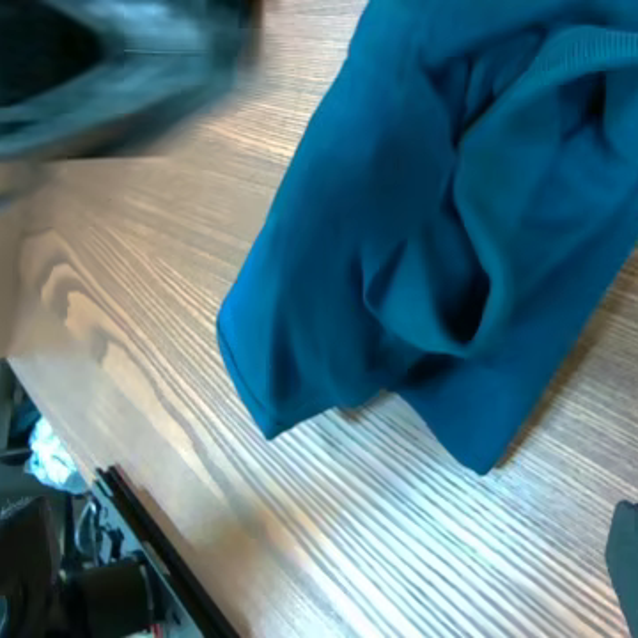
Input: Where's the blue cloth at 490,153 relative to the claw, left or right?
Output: right
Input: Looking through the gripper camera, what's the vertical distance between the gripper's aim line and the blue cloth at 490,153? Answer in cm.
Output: up 3.5 cm
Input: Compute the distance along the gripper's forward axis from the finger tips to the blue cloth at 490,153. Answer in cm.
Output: ~16.9 cm
